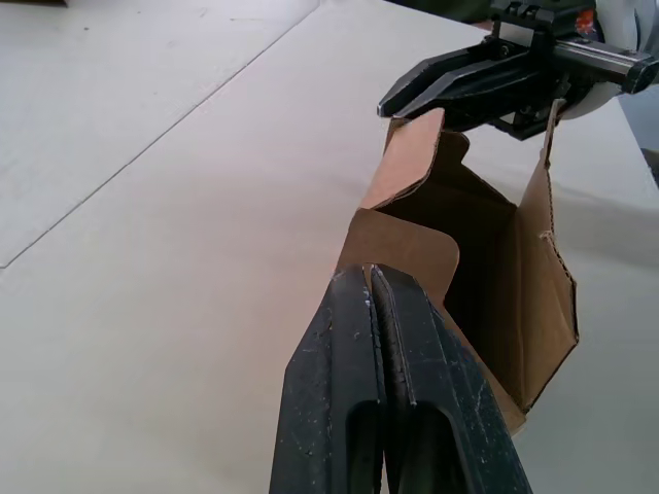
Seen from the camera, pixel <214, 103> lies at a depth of 13.6 inches.
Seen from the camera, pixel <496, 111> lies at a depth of 6.8 inches.
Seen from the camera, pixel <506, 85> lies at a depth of 6.6 inches.
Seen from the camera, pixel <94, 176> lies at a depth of 10.4 inches.
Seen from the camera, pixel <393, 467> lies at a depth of 2.4 inches.
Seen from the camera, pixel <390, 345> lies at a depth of 2.6 inches.
